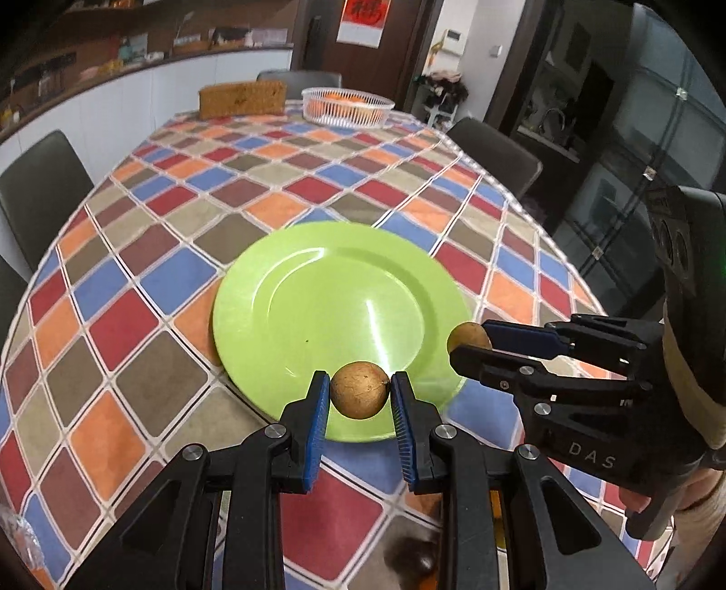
The point at (329, 184) is at a depth of thirty-nine centimetres.
Of the point at (387, 160) and the point at (498, 410), the shallower in depth is the point at (498, 410).
From the look of it, the point at (387, 274) is twenty-eight centimetres from the camera.
Weighing the point at (507, 430) against the point at (155, 381) for camera distance, the nearer is the point at (155, 381).
From the viewpoint of this photo, the point at (488, 398) is twenty-two centimetres away.
The straight-line distance between the point at (488, 398) and the point at (387, 274) is fifteen centimetres.
The point at (387, 160) and the point at (329, 184) sit about eighteen centimetres from each other.
